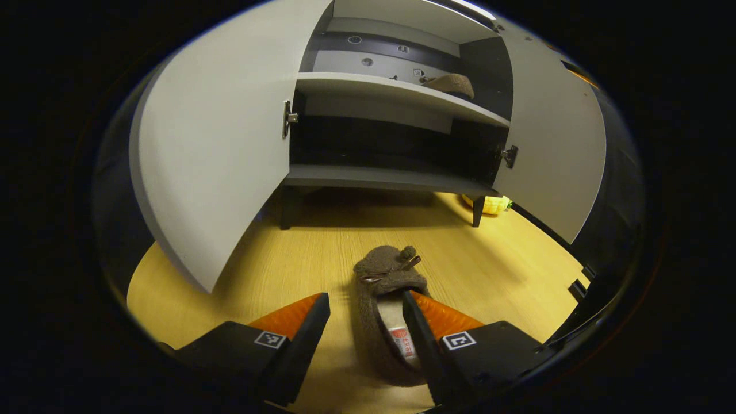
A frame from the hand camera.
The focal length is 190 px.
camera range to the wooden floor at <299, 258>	10 inches
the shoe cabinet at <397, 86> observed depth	9 inches
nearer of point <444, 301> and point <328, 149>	point <444, 301>
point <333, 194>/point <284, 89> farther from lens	point <333, 194>
